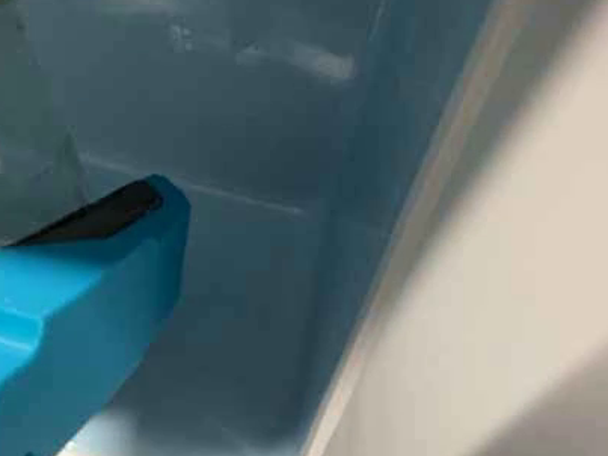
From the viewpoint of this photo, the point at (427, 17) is 6 in away.
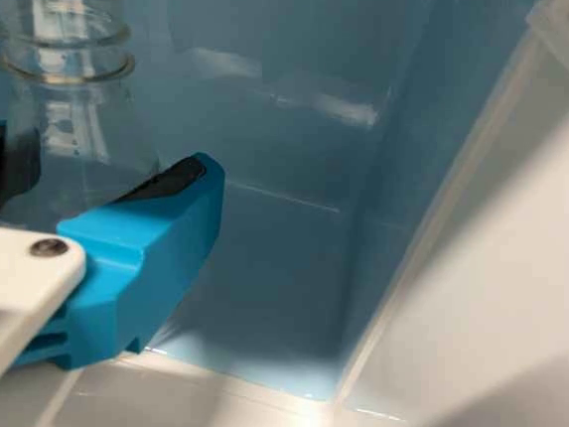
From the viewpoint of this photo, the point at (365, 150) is 10 in away.
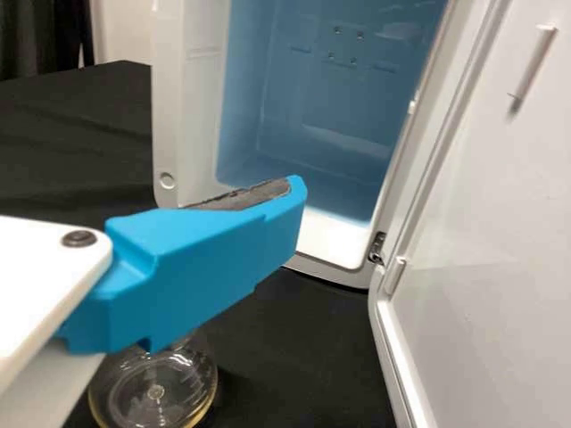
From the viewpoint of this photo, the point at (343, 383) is 12 in away.
